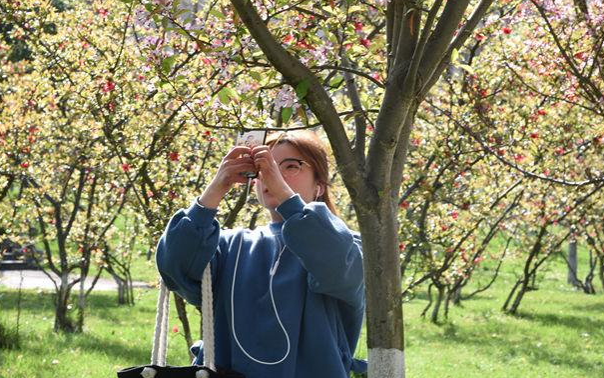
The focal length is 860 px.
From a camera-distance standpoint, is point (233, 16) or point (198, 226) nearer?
point (198, 226)

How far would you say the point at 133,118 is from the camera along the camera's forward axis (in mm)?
6926

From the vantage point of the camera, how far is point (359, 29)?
230 inches

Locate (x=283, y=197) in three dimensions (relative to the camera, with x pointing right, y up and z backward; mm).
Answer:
(-54, -24, -2469)

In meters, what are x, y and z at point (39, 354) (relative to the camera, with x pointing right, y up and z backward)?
(-2.65, -1.67, -8.65)

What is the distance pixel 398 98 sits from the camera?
2.88m

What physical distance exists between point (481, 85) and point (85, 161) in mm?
4180

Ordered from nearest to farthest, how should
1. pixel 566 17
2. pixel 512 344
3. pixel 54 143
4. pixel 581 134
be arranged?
pixel 566 17
pixel 54 143
pixel 581 134
pixel 512 344

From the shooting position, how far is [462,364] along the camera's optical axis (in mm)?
10662

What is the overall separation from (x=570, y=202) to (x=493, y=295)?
7620 millimetres

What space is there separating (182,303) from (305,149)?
354 cm

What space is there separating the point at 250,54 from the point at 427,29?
2.35 ft

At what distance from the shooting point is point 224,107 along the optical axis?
312 cm

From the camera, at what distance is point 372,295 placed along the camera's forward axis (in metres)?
2.86

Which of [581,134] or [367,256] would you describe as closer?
[367,256]

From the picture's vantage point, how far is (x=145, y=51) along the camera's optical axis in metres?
3.84

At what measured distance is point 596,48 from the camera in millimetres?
6030

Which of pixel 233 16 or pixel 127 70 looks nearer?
pixel 233 16

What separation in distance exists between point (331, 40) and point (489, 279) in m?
22.2

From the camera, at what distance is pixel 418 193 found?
31.2 ft

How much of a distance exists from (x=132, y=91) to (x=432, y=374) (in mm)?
4854

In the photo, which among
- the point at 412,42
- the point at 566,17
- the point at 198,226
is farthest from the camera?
the point at 566,17

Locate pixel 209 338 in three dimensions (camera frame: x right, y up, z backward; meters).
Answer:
(-0.27, -0.43, -2.47)
